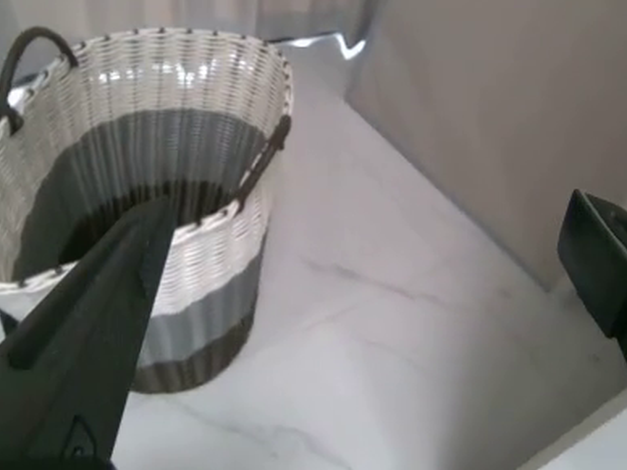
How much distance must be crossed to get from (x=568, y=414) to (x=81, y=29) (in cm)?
140.7

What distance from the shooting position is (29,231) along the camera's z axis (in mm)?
701

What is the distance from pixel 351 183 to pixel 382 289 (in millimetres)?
302

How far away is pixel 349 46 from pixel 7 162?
1242 mm

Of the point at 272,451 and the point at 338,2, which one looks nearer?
the point at 272,451

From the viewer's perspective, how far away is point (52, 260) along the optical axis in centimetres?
79.0

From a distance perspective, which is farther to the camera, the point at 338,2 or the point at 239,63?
the point at 338,2

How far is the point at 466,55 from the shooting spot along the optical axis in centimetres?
114.8

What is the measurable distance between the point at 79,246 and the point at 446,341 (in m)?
0.695

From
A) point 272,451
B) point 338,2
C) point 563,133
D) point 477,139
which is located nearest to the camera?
point 272,451

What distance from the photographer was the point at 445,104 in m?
1.225

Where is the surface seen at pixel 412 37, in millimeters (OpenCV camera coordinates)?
(242, -478, 1249)

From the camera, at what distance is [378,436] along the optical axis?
2.916 feet

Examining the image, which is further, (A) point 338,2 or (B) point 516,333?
(A) point 338,2

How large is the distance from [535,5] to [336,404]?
849 mm

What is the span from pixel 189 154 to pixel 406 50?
0.635 m

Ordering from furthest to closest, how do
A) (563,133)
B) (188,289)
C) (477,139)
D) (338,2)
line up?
(338,2) → (477,139) → (563,133) → (188,289)

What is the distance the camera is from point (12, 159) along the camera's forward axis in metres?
0.636

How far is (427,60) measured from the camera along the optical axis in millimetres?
1232

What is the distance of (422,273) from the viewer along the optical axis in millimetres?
1123

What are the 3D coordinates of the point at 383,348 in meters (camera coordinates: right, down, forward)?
(0.135, 0.215, 0.997)

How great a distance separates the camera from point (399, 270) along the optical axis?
1119mm

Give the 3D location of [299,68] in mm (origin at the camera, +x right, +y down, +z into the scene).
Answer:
(-39, -490, 1534)
